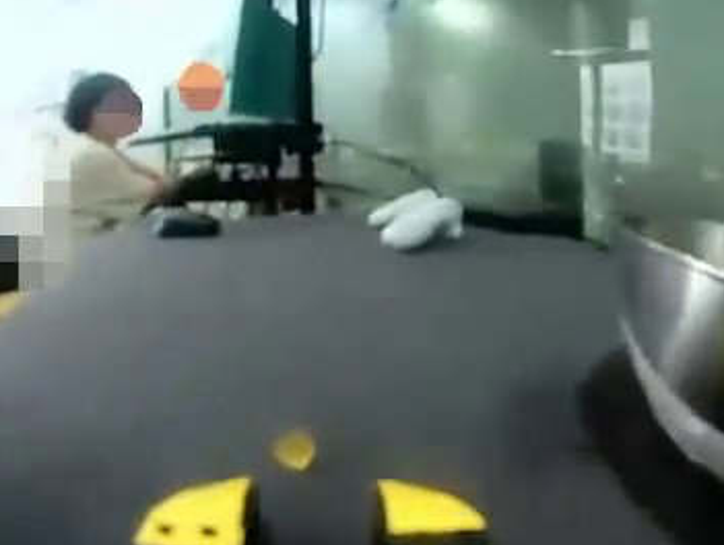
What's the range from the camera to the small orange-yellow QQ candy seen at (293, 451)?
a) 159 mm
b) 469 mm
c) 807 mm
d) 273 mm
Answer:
a)
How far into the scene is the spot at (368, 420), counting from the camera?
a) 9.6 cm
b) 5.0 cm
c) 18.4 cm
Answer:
c)
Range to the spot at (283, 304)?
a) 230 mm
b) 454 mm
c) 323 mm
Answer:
c)
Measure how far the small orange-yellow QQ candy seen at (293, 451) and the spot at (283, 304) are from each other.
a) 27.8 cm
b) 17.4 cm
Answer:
b)
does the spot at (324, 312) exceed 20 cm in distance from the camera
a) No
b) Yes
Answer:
b)
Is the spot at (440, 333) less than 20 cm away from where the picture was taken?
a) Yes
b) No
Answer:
b)
